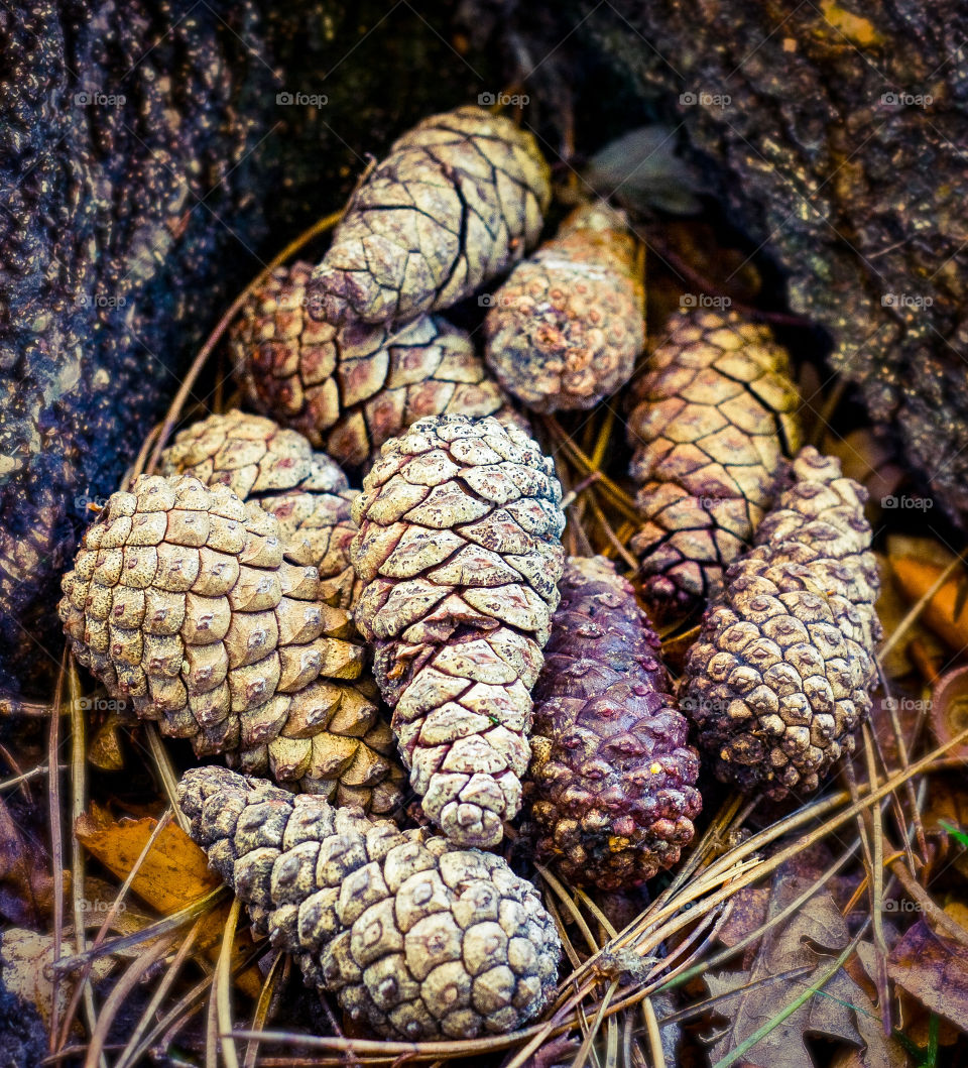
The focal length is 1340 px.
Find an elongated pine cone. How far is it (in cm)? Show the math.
Position in the image: (461, 608)
Opposite edges: (458, 416), (464, 842)
Span in the image = sqrt((464 - 458)^2 + (842 - 416)^2) = 426 px
Physical span: about 5.7 cm
Distance = focal length * physical span / span in the image = 1340 * 5.7 / 426 = 17.9 cm
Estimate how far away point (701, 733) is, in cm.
19.1
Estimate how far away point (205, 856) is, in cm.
17.9
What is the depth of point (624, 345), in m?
0.218
